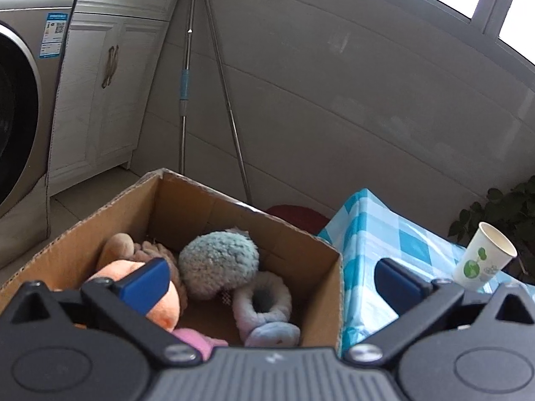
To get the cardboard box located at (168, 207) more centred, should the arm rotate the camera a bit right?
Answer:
no
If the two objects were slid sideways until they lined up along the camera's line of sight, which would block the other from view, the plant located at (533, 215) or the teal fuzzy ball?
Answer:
the teal fuzzy ball
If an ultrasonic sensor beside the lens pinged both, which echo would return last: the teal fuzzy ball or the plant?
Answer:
the plant
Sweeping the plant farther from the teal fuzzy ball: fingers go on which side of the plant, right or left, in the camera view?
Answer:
left
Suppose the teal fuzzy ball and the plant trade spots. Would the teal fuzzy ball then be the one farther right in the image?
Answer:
yes
